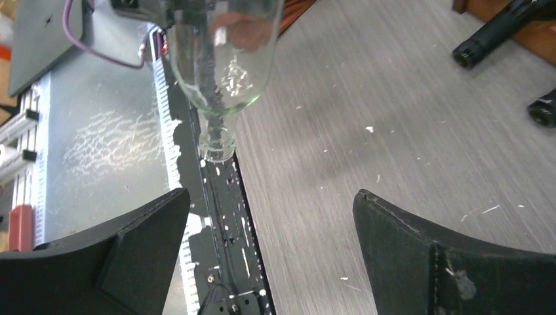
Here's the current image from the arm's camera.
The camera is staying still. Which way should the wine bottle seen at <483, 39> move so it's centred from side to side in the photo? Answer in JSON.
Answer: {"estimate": "left"}
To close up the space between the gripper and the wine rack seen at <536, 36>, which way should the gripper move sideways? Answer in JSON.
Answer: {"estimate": "right"}
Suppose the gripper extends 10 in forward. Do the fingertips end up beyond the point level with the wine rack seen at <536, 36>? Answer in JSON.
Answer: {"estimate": true}
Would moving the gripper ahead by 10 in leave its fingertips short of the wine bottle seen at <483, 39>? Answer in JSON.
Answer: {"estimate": false}
